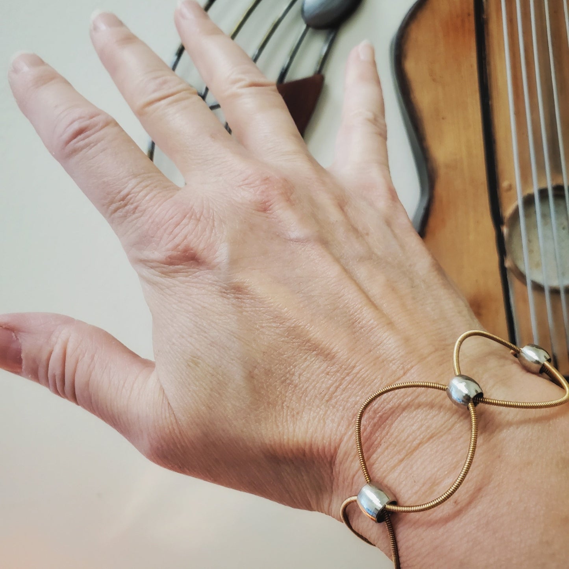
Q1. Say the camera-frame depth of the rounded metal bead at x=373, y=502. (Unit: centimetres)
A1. Somewhere near 17.4 cm.

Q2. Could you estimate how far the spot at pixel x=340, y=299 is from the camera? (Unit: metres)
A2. Around 0.206 m.

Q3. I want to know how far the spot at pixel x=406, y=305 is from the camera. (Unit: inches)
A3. 8.3 in.

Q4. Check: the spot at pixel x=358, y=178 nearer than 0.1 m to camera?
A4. no

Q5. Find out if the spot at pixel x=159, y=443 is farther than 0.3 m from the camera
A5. no

